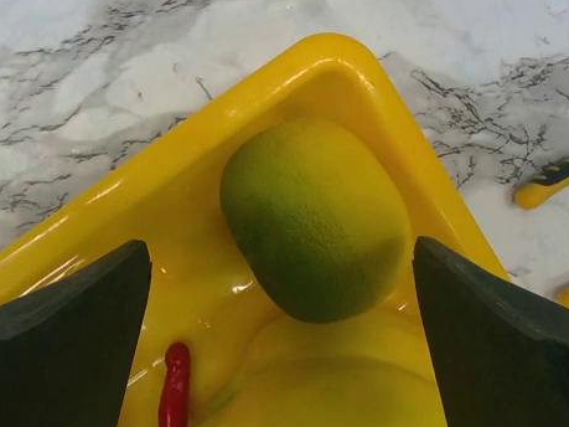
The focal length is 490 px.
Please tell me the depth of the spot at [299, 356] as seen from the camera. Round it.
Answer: Depth: 18 cm.
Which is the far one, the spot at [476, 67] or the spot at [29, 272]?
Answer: The spot at [476, 67] is the more distant one.
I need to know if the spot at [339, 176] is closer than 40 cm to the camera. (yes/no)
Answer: yes
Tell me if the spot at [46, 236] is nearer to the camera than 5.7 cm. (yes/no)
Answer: no
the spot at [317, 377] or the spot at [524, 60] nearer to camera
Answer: The spot at [317, 377] sits closer.
